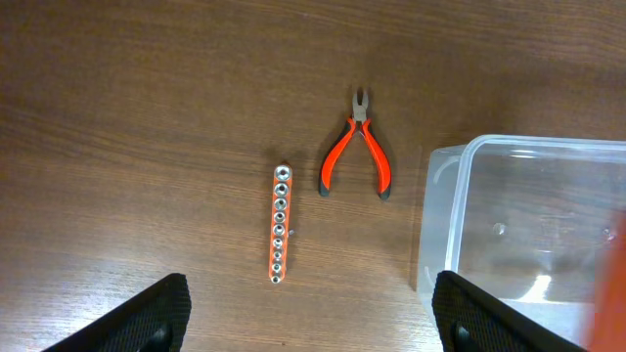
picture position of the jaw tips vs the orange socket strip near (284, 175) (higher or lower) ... lower
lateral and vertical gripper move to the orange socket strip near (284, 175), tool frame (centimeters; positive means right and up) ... [-2.9, -6.3]
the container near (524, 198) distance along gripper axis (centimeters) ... 22.1
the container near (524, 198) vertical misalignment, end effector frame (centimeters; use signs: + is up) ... -9.7
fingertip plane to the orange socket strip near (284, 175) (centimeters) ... 20.8
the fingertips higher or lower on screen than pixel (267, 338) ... higher
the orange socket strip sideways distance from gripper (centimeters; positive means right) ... -2.9
